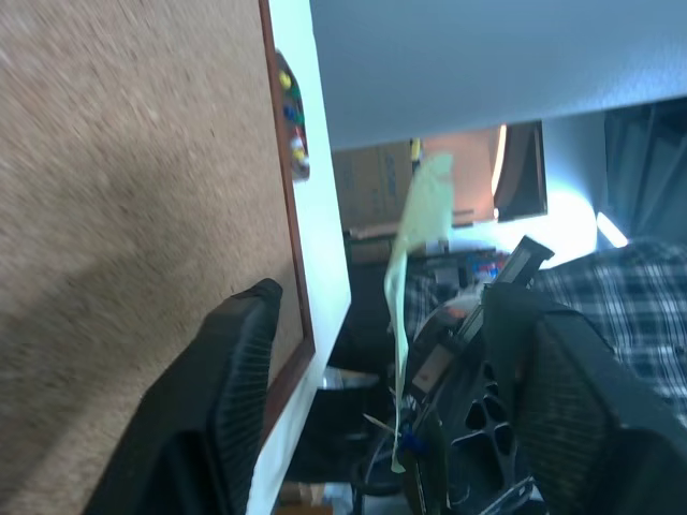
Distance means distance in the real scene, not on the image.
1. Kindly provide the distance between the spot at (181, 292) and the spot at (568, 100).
93.7 centimeters
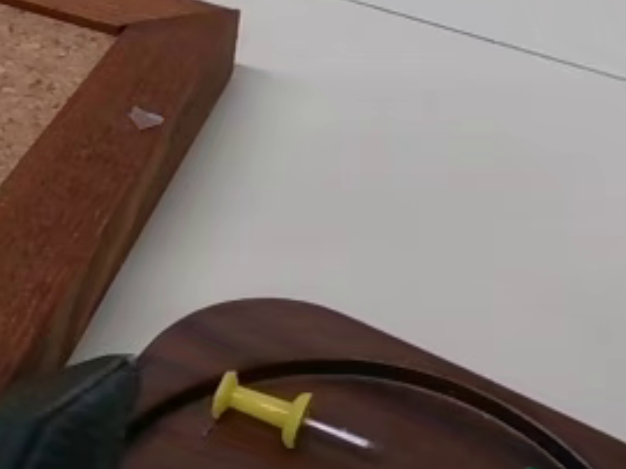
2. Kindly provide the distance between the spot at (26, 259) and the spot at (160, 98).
5.0 centimeters
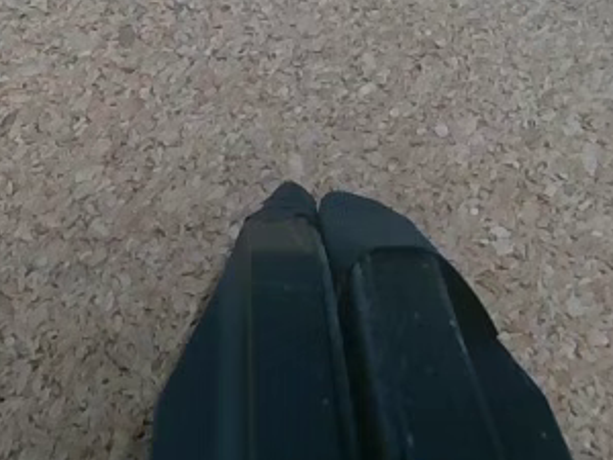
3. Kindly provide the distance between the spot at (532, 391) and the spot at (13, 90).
7.9 centimeters
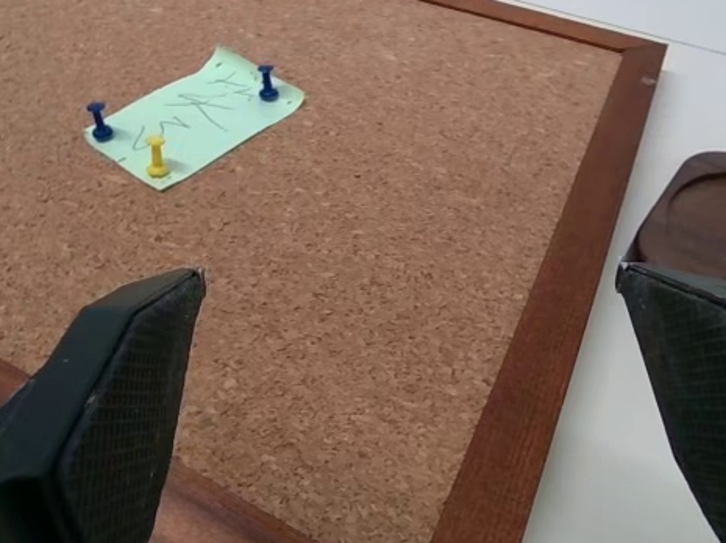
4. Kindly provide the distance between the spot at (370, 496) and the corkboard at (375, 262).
7.3 centimeters
